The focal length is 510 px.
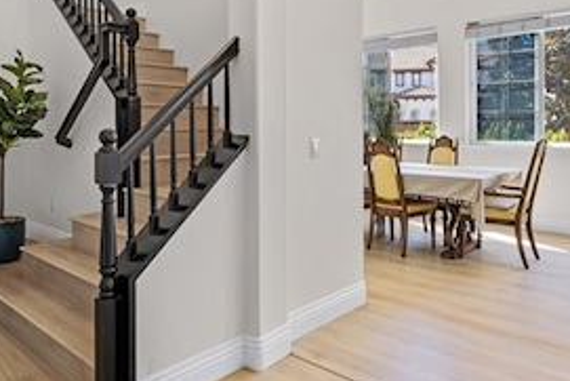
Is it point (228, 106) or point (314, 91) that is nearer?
point (228, 106)

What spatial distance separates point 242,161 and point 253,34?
2.09 feet

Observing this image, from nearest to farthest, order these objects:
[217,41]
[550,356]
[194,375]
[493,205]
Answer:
1. [194,375]
2. [550,356]
3. [217,41]
4. [493,205]

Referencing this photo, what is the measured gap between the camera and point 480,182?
4.44 meters

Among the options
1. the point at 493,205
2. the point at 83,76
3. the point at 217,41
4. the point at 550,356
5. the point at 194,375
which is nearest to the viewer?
the point at 194,375

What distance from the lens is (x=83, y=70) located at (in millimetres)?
4095

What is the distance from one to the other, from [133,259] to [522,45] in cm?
551

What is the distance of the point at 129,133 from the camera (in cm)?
291

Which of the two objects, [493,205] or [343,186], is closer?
[343,186]

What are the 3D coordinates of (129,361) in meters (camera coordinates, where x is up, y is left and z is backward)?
(-0.68, 0.65, -2.13)

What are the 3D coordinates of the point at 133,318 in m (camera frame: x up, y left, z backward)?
(-0.51, 0.63, -2.11)

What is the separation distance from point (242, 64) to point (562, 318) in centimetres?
257

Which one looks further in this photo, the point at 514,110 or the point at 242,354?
the point at 514,110

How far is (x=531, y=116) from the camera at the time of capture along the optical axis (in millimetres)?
6038

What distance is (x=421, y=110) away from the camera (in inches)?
276

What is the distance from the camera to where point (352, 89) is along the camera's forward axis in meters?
3.28

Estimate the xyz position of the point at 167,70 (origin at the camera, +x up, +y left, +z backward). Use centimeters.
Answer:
(89, 87, -355)

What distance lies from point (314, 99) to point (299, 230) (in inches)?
30.2

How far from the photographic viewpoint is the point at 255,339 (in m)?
2.65

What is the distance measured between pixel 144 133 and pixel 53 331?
1.24m

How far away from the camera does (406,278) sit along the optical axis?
4.21 m

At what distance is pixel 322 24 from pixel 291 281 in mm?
1523

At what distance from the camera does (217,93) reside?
3.26 metres
